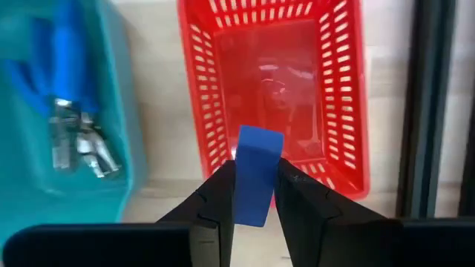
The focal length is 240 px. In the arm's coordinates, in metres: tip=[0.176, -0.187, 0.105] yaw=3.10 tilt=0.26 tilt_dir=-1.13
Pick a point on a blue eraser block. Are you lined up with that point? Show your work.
Blue eraser block: at (261, 142)
Spot straight below the gripper: (259, 174)
Offset right in the picture ≈ 0.000 m
Offset up in the picture ≈ 0.016 m
Picture right, in the arm's axes = (cos(yaw), sin(yaw)) = (cos(3.10), sin(3.10)) = (-0.999, 0.042)
Picture up, in the arm's axes = (-sin(yaw), cos(yaw)) = (-0.042, -0.999)
Move = offset right × picture right + offset up × picture up = 0.000 × (-0.999, 0.042) + 0.016 × (-0.042, -0.999) = (-0.001, -0.016) m
Target = tip + move = (0.176, -0.187) + (-0.001, -0.016) = (0.175, -0.203) m
Length of the move = √((-0.001)² + (-0.016)²) = 0.016 m
Lined up (within 0.02 m)? 0.016 < 0.02, so yes
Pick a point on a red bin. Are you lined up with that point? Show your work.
Red bin: at (274, 49)
Spot straight below the gripper: (259, 174)
Offset right in the picture ≈ 0.008 m
Offset up in the picture ≈ 0.077 m
Picture right, in the arm's axes = (cos(yaw), sin(yaw)) = (cos(3.10), sin(3.10)) = (-0.999, 0.042)
Picture up, in the arm's axes = (-sin(yaw), cos(yaw)) = (-0.042, -0.999)
Move = offset right × picture right + offset up × picture up = 0.008 × (-0.999, 0.042) + 0.077 × (-0.042, -0.999) = (-0.011, -0.077) m
Target = tip + move = (0.176, -0.187) + (-0.011, -0.077) = (0.165, -0.264) m
Length of the move = √((-0.011)² + (-0.077)²) = 0.078 m
Lined up (within 0.02 m)? 0.078 ≥ 0.02, so no
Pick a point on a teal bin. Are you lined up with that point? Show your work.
Teal bin: at (47, 196)
Spot straight below the gripper: (259, 174)
Offset right in the picture ≈ -0.215 m
Offset up in the picture ≈ -0.064 m
Picture right, in the arm's axes = (cos(yaw), sin(yaw)) = (cos(3.10), sin(3.10)) = (-0.999, 0.042)
Picture up, in the arm's axes = (-sin(yaw), cos(yaw)) = (-0.042, -0.999)
Move = offset right × picture right + offset up × picture up = -0.215 × (-0.999, 0.042) + (-0.064) × (-0.042, -0.999) = (0.217, 0.055) m
Target = tip + move = (0.176, -0.187) + (0.217, 0.055) = (0.393, -0.132) m
Length of the move = √(0.217² + 0.055²) = 0.224 m
Lined up (within 0.02 m)? 0.224 ≥ 0.02, so no
